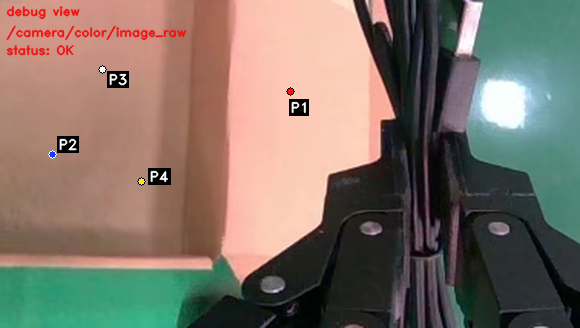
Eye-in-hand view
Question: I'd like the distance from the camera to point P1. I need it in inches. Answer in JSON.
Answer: {"result_in": 19.6}

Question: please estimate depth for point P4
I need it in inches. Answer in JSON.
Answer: {"result_in": 19.3}

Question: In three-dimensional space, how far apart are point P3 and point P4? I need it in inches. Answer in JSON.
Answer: {"result_in": 3.3}

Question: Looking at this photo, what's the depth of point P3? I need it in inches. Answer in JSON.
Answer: {"result_in": 19.1}

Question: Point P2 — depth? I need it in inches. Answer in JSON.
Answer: {"result_in": 18.3}

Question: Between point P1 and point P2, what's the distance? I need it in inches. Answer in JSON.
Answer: {"result_in": 6.5}

